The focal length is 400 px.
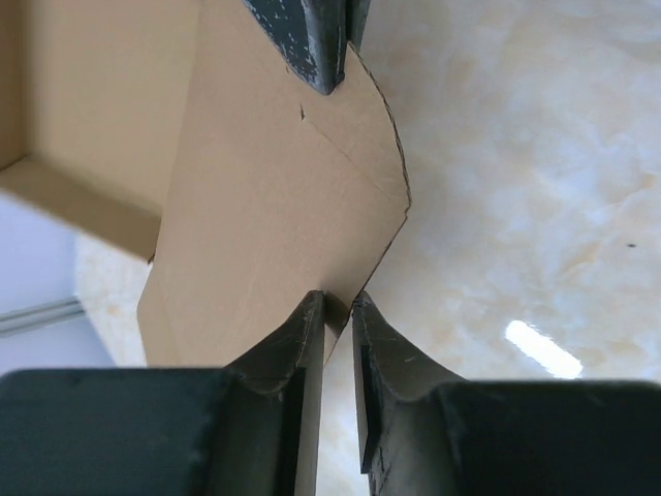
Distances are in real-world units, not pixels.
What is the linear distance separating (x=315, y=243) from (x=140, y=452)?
0.12 metres

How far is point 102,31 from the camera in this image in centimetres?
23.9

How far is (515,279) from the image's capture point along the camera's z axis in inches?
8.36

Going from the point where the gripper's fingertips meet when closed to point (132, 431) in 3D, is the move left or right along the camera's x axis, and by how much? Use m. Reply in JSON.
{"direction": "left", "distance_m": 0.017}

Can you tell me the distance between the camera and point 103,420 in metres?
0.03

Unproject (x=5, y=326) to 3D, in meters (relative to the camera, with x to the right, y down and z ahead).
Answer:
(-0.579, 0.135, 0.700)

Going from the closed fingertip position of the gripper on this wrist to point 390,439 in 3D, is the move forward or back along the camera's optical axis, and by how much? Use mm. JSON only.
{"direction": "back", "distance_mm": 93}

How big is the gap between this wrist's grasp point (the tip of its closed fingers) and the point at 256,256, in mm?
55

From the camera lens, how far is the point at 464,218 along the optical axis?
22.5cm

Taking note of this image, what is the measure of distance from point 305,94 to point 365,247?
56 millimetres

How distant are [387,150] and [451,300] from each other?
0.490 ft

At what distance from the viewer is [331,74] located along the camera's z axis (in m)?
0.10

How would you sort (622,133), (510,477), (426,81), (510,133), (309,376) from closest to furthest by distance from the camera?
(510,477) < (309,376) < (622,133) < (510,133) < (426,81)

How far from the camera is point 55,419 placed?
1.26 inches

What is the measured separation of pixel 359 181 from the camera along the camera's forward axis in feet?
0.41

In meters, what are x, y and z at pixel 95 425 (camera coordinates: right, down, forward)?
(-0.019, 0.014, 0.032)

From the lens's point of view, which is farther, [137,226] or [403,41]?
[137,226]

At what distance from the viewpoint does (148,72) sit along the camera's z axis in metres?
0.24

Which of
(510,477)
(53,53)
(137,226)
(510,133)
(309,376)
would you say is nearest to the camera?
(510,477)

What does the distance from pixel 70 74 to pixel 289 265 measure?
0.22m

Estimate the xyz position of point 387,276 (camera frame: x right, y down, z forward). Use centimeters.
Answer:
(3.4, 1.8, 26.7)

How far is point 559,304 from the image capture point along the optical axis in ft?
0.66

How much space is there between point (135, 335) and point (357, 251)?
56.3 centimetres

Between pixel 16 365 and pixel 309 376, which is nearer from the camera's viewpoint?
pixel 309 376

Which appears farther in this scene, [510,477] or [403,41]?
[403,41]

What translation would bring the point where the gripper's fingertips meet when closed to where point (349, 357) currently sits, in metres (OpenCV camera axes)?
(0.009, 0.062, 0.154)

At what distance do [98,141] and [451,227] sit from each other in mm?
249
